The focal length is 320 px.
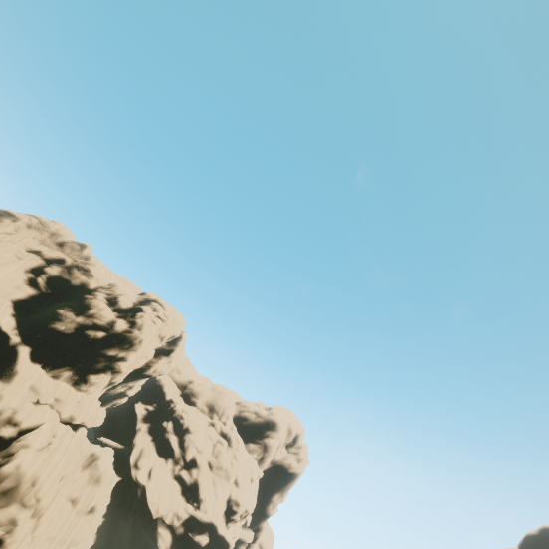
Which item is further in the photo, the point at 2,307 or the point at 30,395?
the point at 2,307

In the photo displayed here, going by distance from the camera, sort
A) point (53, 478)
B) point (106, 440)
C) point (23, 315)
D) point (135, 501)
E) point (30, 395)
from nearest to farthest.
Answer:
point (53, 478) < point (30, 395) < point (23, 315) < point (135, 501) < point (106, 440)

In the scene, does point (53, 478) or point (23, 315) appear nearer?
point (53, 478)

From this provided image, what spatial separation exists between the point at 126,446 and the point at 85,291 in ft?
87.7

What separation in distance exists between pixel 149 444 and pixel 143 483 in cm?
748

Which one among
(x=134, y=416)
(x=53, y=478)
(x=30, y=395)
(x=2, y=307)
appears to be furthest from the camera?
(x=134, y=416)

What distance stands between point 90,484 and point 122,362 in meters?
13.8

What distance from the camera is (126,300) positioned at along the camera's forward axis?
154 feet

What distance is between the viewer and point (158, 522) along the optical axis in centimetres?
4210

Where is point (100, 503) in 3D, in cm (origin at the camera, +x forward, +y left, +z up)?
(3817, 2045, -2706)

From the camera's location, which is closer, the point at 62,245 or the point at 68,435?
the point at 68,435

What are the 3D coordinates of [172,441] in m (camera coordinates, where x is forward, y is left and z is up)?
(53.29, 16.85, -27.61)

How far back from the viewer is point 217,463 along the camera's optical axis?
54.8 meters

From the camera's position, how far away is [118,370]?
4212cm

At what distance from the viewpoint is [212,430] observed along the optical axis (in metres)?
61.8

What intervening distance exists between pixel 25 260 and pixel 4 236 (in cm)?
458

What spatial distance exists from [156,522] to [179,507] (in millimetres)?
3425

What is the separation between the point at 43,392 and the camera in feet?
114

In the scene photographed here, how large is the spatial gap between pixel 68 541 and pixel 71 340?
21.4 metres

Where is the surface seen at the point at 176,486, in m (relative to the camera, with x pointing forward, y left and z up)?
(48.02, 14.57, -31.66)

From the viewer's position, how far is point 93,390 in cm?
3979

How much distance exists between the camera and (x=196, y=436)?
5644 cm

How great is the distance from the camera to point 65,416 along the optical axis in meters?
35.4
